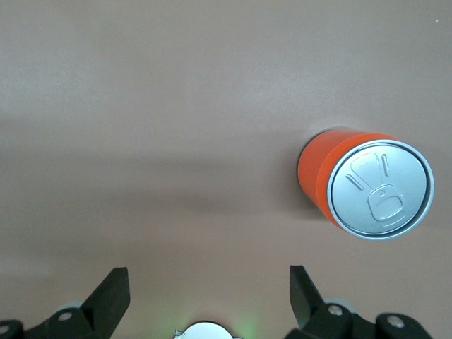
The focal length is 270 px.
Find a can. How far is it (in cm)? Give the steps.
Position in the image: (369, 181)
Edges: (340, 228), (389, 135)
Size in pixels = sqrt((389 - 340)**2 + (228 - 135)**2) = 105 px
True size ~ 16.5 cm
Distance = focal length * true size / size in pixels = 270 * 16.5 / 105 = 42.4 cm
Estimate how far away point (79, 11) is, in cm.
59.7
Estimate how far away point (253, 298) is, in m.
0.703
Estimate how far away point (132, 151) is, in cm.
65.0
